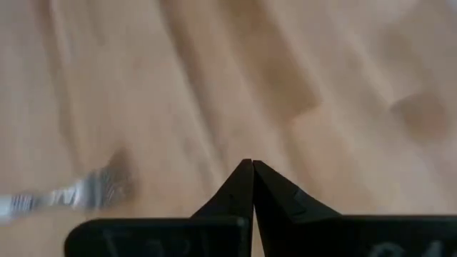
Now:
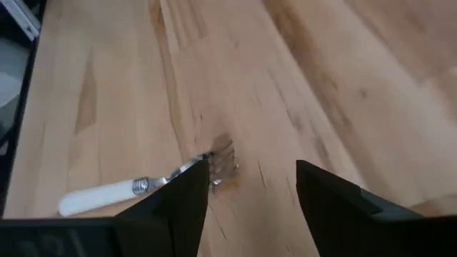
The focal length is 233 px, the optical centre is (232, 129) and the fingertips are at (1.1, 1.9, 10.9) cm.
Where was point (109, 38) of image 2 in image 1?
out of view
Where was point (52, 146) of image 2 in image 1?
out of view
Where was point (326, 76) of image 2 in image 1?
[213, 111]
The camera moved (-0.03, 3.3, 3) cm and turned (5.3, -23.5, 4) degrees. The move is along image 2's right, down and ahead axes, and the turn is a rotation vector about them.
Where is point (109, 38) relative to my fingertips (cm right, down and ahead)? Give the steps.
Match in image 1: out of view, so can't triangulate
Depth by eye ≈ 26.8 cm
Right of the camera ≈ -14.3 cm
Down from the camera ≈ -10.6 cm
From the fingertips = (right, down, depth) − fingertips = (-14.3, -10.6, 26.8) − (1.1, 1.9, 10.9) = (-15.4, -12.5, 15.9) cm
Between the fingers? no
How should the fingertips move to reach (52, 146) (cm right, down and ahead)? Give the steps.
Match in image 1: out of view, so can't triangulate
Depth by eye ≈ 24.2 cm
Right of the camera ≈ -18.9 cm
Down from the camera ≈ 1.8 cm
From the fingertips = (right, down, depth) − fingertips = (-18.9, 1.8, 24.2) − (1.1, 1.9, 10.9) = (-20.0, -0.1, 13.3) cm
Between the fingers? no
